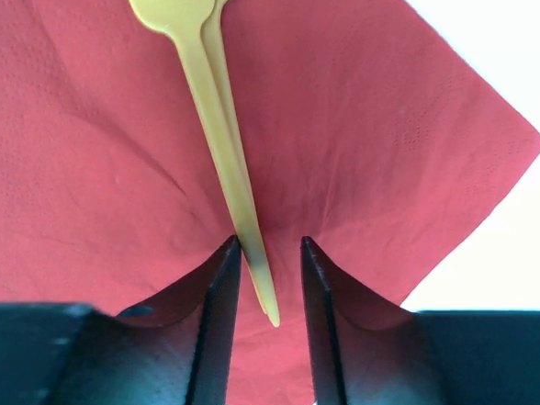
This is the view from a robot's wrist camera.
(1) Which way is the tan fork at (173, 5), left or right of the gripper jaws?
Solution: left
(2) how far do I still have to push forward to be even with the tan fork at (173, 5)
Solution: 19 millimetres
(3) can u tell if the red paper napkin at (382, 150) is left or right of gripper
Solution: right
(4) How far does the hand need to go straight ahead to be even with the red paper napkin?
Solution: 22 millimetres
